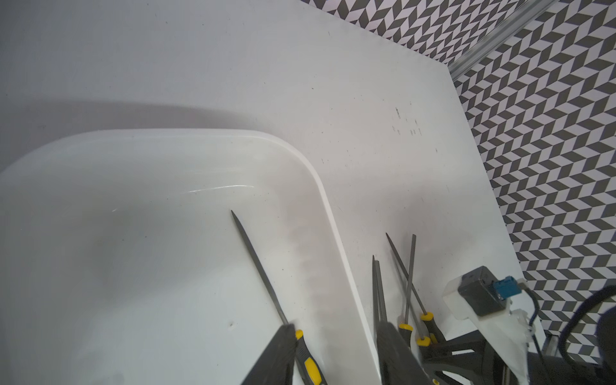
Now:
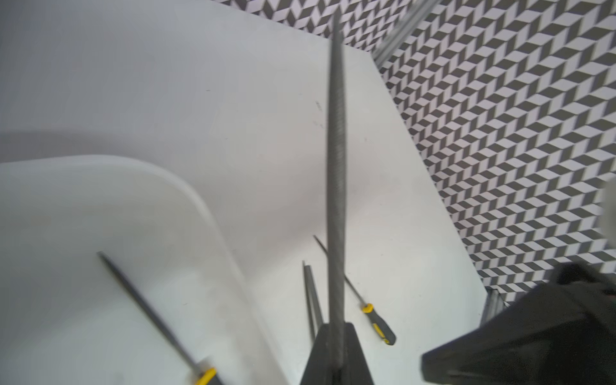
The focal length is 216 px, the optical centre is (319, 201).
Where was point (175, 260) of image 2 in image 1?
[279, 231]
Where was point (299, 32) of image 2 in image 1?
[386, 41]
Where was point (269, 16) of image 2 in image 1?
[360, 25]
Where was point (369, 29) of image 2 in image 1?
[452, 42]
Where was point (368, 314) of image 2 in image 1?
[426, 322]
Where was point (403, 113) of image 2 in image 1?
[473, 129]
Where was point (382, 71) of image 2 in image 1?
[456, 85]
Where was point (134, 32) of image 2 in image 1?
[260, 35]
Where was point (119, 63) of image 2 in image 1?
[250, 60]
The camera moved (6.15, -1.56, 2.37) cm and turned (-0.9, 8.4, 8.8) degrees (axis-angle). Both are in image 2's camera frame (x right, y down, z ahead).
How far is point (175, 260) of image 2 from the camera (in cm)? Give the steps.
Match in image 1: (279, 231)
Lens distortion: small
Without the rotation = (279, 231) rotated by (0.9, -8.4, -8.8) degrees = (250, 237)
Shift in x = 250 − 175 = 75 px
Pixels from centre = 250 − 319 = -69 px
Depth = (focal length × move right − pixels from centre × move ahead) / shift = (216 × 6.15 − (-69) × 2.37) / 75 = (1328.4 − (-163.53)) / 75 = 1491.93 / 75 = 19.9 cm
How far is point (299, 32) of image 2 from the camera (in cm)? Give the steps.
Match in image 1: (386, 41)
Lens distortion: small, but non-square pixels can throw off triangulation
Depth ≈ 46.9 cm
